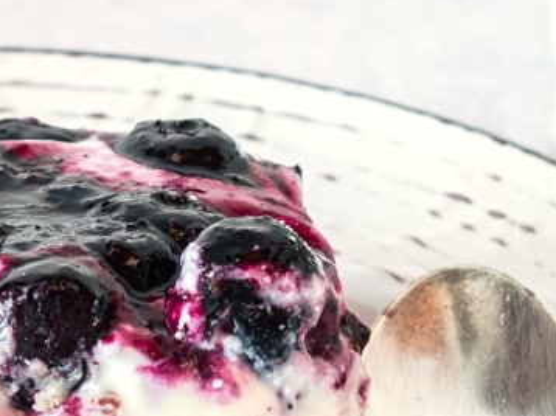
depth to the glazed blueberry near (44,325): 0.423 m.
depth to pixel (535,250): 0.480 m.
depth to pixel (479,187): 0.491 m.
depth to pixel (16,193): 0.450 m.
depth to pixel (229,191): 0.454 m.
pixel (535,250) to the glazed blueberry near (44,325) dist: 0.090 m.
